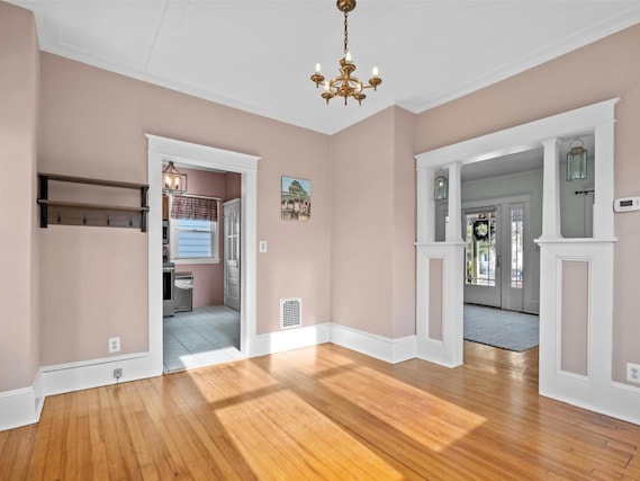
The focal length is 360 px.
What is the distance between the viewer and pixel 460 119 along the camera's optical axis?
3.69m

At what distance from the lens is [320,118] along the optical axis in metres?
4.47

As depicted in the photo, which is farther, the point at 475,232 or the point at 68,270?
the point at 475,232

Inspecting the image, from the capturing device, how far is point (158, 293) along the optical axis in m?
3.52

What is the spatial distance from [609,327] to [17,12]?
4.86m

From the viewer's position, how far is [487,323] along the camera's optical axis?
5759mm

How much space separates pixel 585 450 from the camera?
2.20m

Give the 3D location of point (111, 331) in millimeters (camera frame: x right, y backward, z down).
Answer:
(-1851, -3279, 812)

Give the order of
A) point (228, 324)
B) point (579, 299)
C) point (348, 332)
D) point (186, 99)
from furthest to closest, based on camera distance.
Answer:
point (228, 324)
point (348, 332)
point (186, 99)
point (579, 299)

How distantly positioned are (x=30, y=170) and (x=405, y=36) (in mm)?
2973

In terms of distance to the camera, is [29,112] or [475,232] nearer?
[29,112]

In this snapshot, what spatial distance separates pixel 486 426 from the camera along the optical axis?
2.50 m

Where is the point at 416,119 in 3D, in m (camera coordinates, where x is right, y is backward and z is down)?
(1.12, -4.13, -1.39)

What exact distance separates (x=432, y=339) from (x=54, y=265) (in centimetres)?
364

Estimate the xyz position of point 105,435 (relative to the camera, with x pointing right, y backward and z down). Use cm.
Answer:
(-144, -247, 130)

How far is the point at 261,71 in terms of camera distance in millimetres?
3399

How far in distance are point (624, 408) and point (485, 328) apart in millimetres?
2933

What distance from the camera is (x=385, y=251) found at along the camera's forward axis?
13.1ft

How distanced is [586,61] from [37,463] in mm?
4694

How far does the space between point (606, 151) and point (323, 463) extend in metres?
2.96

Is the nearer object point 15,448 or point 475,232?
point 15,448

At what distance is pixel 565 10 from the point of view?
2.51 metres

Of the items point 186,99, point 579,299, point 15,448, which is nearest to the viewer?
point 15,448
